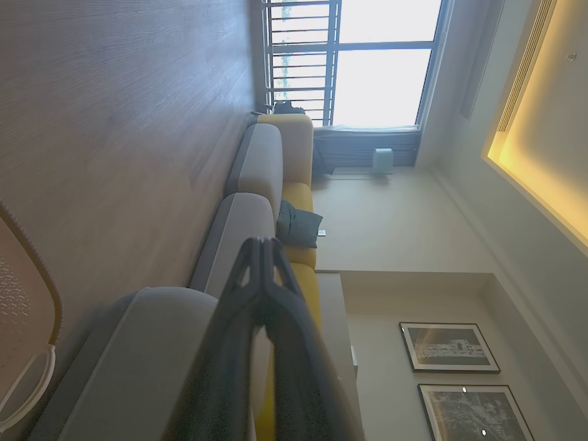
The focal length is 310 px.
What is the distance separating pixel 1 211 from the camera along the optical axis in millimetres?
326

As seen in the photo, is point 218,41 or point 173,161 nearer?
point 173,161

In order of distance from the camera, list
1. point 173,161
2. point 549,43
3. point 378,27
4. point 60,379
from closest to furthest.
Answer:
point 60,379 < point 173,161 < point 549,43 < point 378,27

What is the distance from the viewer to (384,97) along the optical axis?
3484 millimetres

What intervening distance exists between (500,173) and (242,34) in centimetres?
244.9

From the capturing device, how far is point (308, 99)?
345.2 cm

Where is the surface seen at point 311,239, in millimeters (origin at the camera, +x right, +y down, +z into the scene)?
(115, 126, 2158)

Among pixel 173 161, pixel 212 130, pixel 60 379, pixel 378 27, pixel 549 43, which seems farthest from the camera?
pixel 378 27

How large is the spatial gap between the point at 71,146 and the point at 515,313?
8.932 ft

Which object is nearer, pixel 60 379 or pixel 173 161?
pixel 60 379

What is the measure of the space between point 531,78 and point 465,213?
4.027ft

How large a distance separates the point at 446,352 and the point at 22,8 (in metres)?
2.656

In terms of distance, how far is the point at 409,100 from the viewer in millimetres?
3504

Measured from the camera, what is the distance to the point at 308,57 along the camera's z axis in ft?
10.514

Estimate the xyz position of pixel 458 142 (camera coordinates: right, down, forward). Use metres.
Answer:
(1.683, -0.799, 3.226)

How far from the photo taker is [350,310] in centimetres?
244.8

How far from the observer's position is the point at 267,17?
9.379 ft

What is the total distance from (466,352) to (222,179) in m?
2.047

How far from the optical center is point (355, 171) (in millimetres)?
3620

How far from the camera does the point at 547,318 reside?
2.154 metres

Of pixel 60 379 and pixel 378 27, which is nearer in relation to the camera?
pixel 60 379

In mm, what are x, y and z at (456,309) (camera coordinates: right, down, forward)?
(1255, 689, 2487)

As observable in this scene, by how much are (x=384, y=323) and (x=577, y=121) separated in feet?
6.484
